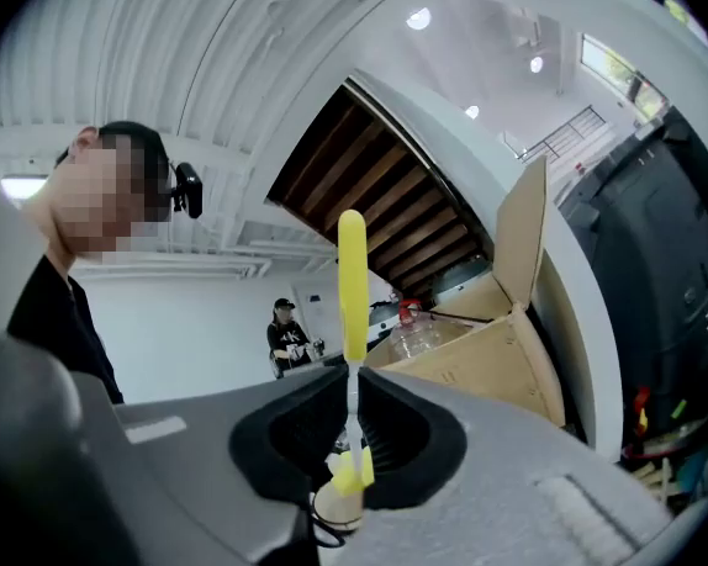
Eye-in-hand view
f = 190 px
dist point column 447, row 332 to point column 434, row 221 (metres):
1.51
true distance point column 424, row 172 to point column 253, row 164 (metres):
1.44
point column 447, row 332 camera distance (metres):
0.71
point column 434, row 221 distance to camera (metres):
1.85
